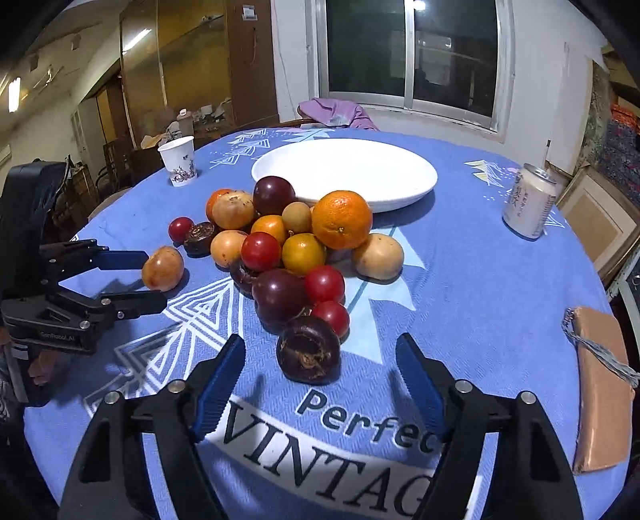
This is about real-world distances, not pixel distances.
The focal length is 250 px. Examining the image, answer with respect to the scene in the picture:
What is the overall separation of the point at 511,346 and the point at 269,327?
0.193 m

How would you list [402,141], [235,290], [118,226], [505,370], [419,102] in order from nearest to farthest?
1. [505,370]
2. [235,290]
3. [118,226]
4. [402,141]
5. [419,102]

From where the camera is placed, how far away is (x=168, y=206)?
1.098 feet

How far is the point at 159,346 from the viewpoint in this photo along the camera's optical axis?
15.9 cm

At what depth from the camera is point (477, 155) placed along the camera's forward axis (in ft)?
1.517

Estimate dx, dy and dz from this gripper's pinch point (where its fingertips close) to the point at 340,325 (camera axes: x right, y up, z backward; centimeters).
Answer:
(1.0, 0.4, -2.3)

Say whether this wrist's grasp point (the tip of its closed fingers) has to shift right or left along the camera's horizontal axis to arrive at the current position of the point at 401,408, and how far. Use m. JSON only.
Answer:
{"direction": "right", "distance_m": 0.047}

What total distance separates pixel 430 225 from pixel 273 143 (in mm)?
436

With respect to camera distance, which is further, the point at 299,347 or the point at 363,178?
the point at 363,178

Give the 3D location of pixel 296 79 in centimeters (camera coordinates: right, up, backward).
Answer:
(-15.7, 118.6, -116.4)

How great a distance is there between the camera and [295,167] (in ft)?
1.219

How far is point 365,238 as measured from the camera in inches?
7.37

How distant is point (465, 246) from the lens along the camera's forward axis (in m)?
0.236

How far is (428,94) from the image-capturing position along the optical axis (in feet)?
3.472

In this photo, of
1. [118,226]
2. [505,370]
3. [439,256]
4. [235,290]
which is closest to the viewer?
[505,370]

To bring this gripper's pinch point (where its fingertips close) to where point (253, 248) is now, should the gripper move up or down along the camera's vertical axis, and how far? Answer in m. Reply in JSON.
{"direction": "up", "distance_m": 0.055}

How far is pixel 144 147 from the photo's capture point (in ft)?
3.969

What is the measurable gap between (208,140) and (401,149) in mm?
1088

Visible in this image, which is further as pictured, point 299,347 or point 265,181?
point 265,181

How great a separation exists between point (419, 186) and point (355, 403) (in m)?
0.279

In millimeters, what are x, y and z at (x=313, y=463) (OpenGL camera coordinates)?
(-5, -104, -106)

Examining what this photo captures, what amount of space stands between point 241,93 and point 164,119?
3.101 feet

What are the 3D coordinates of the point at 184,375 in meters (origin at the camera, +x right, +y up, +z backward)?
(-0.097, -0.072, -0.144)

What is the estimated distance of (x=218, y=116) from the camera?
1.305 metres

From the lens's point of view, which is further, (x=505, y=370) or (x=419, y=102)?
(x=419, y=102)

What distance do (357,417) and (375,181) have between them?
0.303 metres

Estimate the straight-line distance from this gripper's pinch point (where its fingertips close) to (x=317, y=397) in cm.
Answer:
4.0
